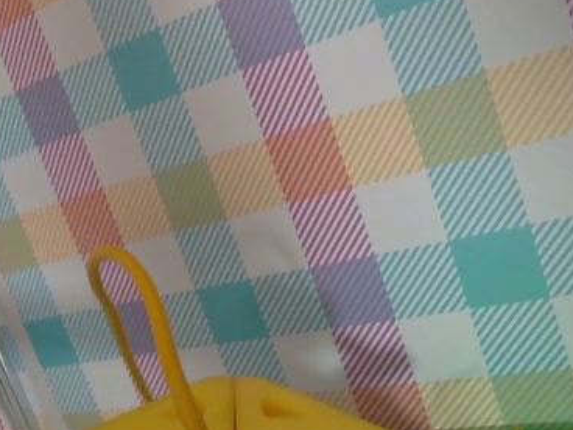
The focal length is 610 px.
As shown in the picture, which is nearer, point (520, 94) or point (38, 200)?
point (520, 94)

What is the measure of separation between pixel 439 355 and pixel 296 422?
0.737 metres

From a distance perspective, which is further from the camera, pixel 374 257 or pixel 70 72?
pixel 70 72

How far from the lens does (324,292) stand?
798 millimetres

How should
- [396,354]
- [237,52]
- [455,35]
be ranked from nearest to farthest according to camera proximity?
[455,35] < [237,52] < [396,354]

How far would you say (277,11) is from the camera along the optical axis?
699 millimetres

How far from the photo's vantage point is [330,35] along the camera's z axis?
0.690 m

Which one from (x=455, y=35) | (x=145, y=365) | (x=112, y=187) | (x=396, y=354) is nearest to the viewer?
(x=455, y=35)

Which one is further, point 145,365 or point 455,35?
point 145,365

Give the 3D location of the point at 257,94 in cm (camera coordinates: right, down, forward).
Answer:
(-3.6, -14.7, 74.0)

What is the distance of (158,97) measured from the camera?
783 mm

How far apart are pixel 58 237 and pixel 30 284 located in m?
0.113

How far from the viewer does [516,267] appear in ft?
2.337

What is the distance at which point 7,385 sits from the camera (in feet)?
3.377

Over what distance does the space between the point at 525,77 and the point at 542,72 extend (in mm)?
16

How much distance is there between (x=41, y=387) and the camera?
1033mm

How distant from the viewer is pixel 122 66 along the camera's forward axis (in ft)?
2.576

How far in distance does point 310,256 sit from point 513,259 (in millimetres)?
234

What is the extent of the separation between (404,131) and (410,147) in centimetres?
1.9

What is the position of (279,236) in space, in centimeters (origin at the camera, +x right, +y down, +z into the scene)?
(-1.0, 2.6, 79.2)

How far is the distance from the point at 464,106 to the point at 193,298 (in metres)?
0.443

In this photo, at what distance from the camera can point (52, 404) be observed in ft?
3.401

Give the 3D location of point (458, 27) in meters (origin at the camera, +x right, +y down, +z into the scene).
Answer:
(0.179, -0.196, 0.648)
